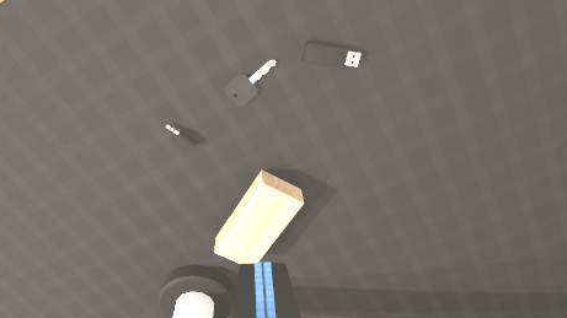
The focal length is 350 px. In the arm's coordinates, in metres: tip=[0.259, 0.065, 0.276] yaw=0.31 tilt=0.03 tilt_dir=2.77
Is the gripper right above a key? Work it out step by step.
Key: at (246, 85)
Spot straight below the gripper: (255, 84)
Error right in the image ≈ -0.008 m
Error up in the image ≈ 0.001 m
Image right, in the arm's axes = (cos(yaw), sin(yaw)) = (cos(0.31), sin(0.31)) = (0.952, 0.305)
Image up, in the arm's axes = (-sin(yaw), cos(yaw)) = (-0.305, 0.952)
Move = error right · image right + error up · image up = -0.008 · (0.952, 0.305) + 0.001 · (-0.305, 0.952) = (-0.008, -0.001) m
New position = tip + move = (0.259, 0.065) + (-0.008, -0.001) = (0.251, 0.064) m
Distance to move = √((-0.008)² + (-0.001)²) = 0.008 m
Lined up (within 0.02 m)? 0.008 < 0.02, so yes
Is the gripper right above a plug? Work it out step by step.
Plug: at (183, 136)
Spot straight below the gripper: (255, 84)
Error right in the image ≈ -0.068 m
Error up in the image ≈ -0.050 m
Image right, in the arm's axes = (cos(yaw), sin(yaw)) = (cos(0.31), sin(0.31)) = (0.952, 0.305)
Image up, in the arm's axes = (-sin(yaw), cos(yaw)) = (-0.305, 0.952)
Move = error right · image right + error up · image up = -0.068 · (0.952, 0.305) + (-0.050) · (-0.305, 0.952) = (-0.049, -0.068) m
New position = tip + move = (0.259, 0.065) + (-0.049, -0.068) = (0.210, -0.003) m
Distance to move = √((-0.049)² + (-0.068)²) = 0.084 m
Lined up (within 0.02 m)? 0.084 ≥ 0.02, so no
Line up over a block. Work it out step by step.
Block: at (258, 219)
Spot straight below the gripper: (255, 84)
Error right in the image ≈ 0.005 m
Error up in the image ≈ -0.133 m
Image right, in the arm's axes = (cos(yaw), sin(yaw)) = (cos(0.31), sin(0.31)) = (0.952, 0.305)
Image up, in the arm's axes = (-sin(yaw), cos(yaw)) = (-0.305, 0.952)
Move = error right · image right + error up · image up = 0.005 · (0.952, 0.305) + (-0.133) · (-0.305, 0.952) = (0.045, -0.125) m
New position = tip + move = (0.259, 0.065) + (0.045, -0.125) = (0.304, -0.060) m
Distance to move = √(0.045² + (-0.125)²) = 0.133 m
Lined up to begin with (within 0.02 m)? 0.133 ≥ 0.02, so no
